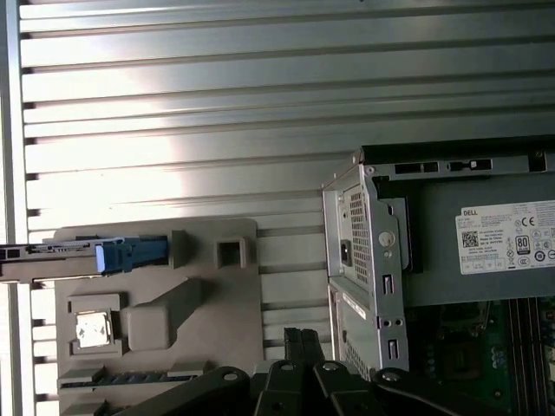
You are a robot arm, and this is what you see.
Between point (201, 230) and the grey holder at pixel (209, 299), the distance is 7 cm.
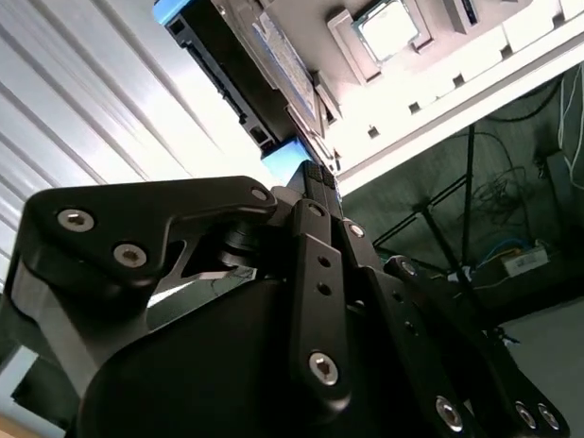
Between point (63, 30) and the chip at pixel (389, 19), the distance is 25 cm.
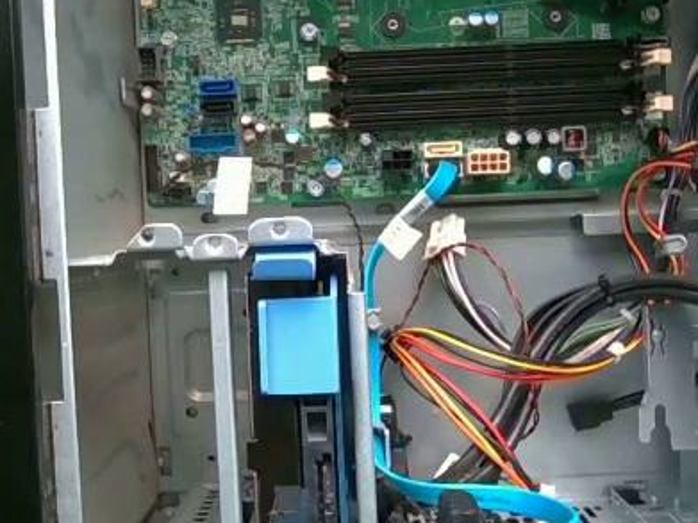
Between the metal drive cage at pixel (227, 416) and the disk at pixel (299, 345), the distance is 3 cm.
